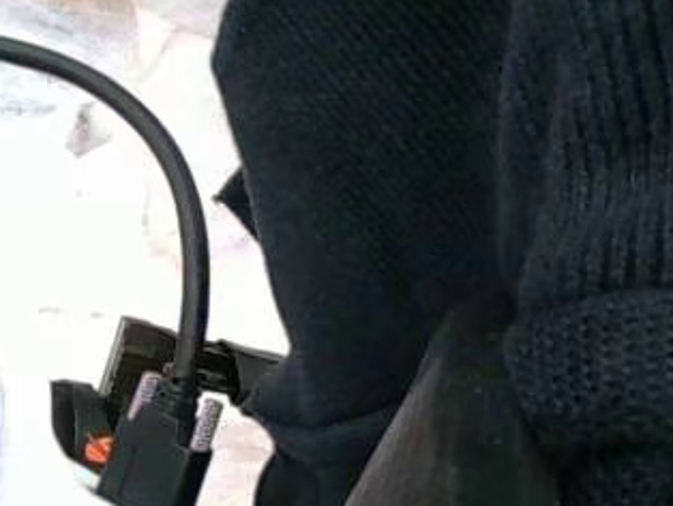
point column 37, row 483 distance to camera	0.22 metres.
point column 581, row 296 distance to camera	0.06 metres.
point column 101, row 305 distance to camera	1.09 metres.
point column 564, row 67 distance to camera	0.07 metres.
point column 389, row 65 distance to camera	0.09 metres.
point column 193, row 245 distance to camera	0.22 metres.
